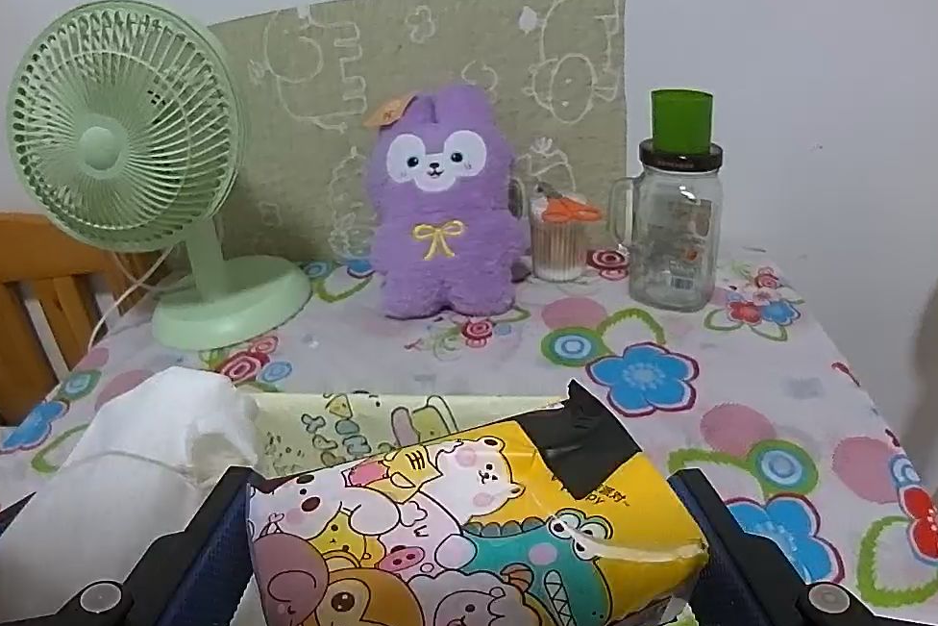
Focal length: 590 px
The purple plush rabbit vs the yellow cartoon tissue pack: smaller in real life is the yellow cartoon tissue pack.
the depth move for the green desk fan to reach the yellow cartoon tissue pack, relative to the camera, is closer
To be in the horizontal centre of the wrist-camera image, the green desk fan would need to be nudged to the right.
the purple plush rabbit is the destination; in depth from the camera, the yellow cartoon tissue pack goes farther
